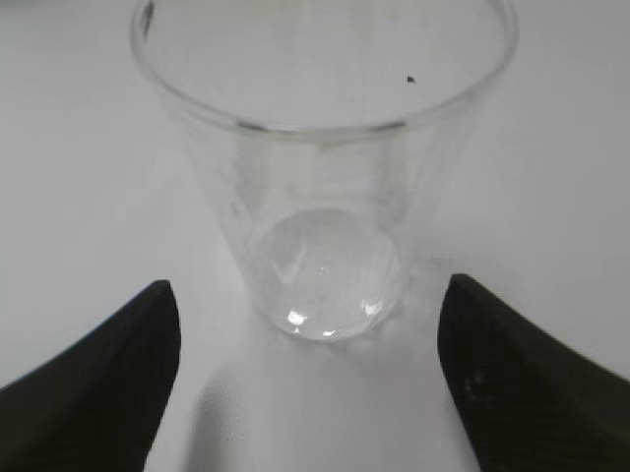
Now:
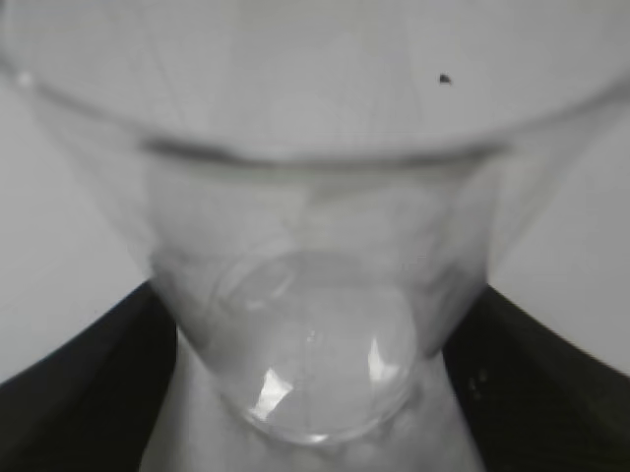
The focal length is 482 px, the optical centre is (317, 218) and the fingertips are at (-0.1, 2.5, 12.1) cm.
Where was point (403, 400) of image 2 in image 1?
[388, 311]
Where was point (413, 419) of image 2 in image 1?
[397, 325]
